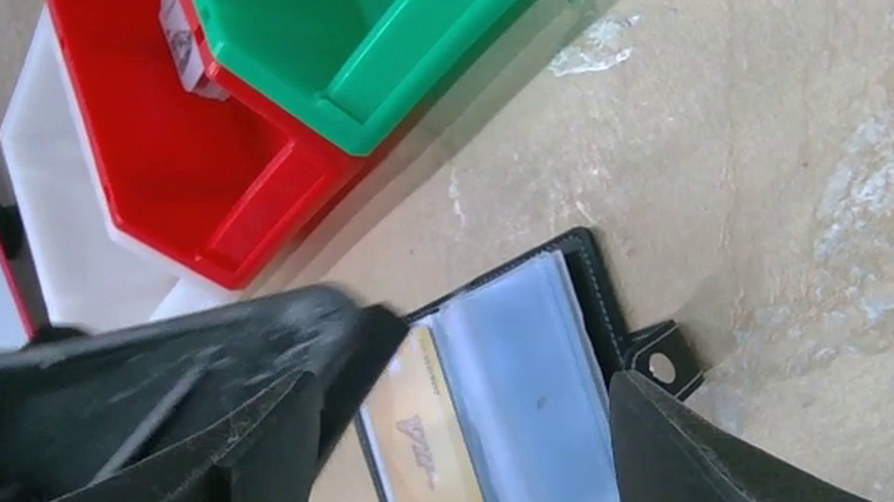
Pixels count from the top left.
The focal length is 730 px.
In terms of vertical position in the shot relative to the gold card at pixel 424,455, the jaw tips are further up.
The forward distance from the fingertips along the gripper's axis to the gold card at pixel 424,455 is 7cm.
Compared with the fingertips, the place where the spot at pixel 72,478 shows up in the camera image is lower.
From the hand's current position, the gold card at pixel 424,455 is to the left.
